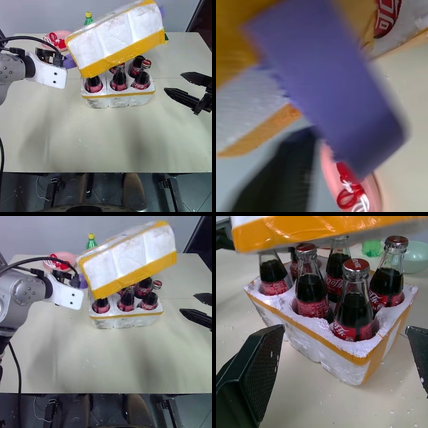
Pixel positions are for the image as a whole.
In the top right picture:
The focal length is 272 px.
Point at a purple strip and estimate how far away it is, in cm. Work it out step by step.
Location: (324, 78)
Edges: (280, 3), (379, 164)
Size in the image = sqrt((379 - 280)^2 + (164 - 3)^2) = 189 px
Real size ≈ 5.2 cm
Distance = focal length * real size / size in the image = 272 * 5.2 / 189 = 7.5 cm
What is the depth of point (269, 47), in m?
0.067
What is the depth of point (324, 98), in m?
0.072
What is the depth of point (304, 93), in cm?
7.0
